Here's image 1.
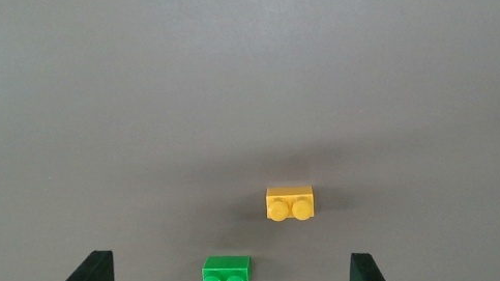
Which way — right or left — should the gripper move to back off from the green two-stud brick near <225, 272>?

Right.

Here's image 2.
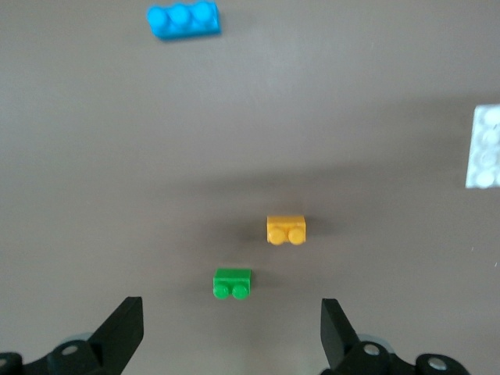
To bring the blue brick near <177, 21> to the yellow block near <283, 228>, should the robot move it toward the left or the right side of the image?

Right.

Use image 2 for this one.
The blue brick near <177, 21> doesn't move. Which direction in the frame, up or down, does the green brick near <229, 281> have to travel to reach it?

Up.

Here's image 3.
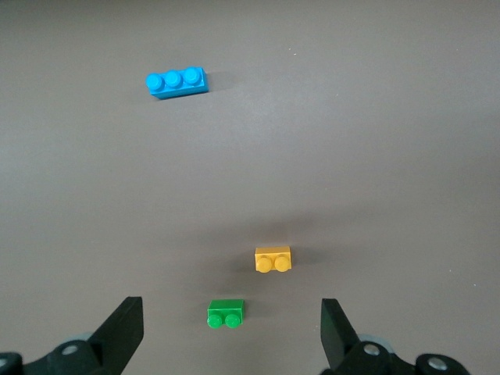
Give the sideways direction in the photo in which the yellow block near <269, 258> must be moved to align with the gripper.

Left.

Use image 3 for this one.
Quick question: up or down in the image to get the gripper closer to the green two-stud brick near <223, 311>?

Down.

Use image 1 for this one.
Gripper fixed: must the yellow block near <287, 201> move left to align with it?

Yes.

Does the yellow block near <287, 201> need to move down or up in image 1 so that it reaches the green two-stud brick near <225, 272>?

Down.

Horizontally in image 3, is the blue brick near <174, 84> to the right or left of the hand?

Left.

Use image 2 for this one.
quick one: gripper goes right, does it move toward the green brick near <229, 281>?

No.

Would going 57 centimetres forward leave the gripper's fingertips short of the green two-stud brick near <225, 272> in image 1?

No.

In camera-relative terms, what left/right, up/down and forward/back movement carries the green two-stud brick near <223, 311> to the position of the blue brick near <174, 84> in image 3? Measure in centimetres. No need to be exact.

7 centimetres left, 39 centimetres up, 5 centimetres back.

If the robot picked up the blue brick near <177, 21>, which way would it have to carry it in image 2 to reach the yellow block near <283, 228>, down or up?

Down.

